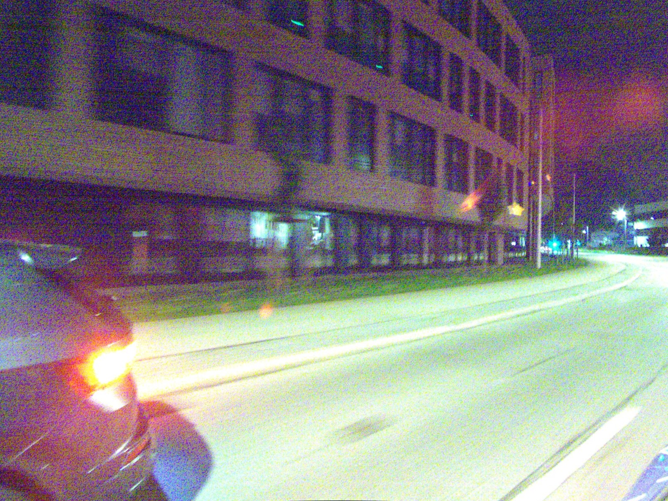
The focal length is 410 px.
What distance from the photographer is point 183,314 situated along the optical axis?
8.45m

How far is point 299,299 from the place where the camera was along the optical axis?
405 inches

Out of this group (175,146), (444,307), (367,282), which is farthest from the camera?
(367,282)

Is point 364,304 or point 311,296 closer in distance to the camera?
point 364,304

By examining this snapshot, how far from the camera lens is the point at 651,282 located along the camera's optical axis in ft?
60.2

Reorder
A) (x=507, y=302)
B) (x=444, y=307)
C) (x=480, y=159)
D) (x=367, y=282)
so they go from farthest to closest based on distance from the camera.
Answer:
(x=480, y=159), (x=367, y=282), (x=507, y=302), (x=444, y=307)

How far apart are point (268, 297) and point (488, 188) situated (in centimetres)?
1344

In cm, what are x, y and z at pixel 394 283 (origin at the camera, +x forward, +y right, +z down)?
(1339, 197, 102)

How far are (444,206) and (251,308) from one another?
14.3m

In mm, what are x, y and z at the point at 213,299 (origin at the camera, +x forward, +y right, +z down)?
(9628, -2782, 1076)

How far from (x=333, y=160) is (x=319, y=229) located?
3.66 meters

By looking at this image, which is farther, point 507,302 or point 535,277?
point 535,277

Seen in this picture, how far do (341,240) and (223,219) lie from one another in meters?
5.25

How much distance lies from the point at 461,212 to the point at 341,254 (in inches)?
311

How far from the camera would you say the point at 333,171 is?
15775 mm

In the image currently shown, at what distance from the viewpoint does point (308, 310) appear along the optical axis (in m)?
8.76

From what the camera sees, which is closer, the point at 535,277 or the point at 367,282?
the point at 367,282

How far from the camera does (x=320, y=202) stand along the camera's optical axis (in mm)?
16280

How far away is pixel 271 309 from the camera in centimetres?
921

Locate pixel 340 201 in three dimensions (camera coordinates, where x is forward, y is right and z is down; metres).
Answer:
(16.02, 0.24, -1.84)

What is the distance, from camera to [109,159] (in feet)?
35.5

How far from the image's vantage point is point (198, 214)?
1423 cm

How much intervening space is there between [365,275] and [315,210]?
346 centimetres
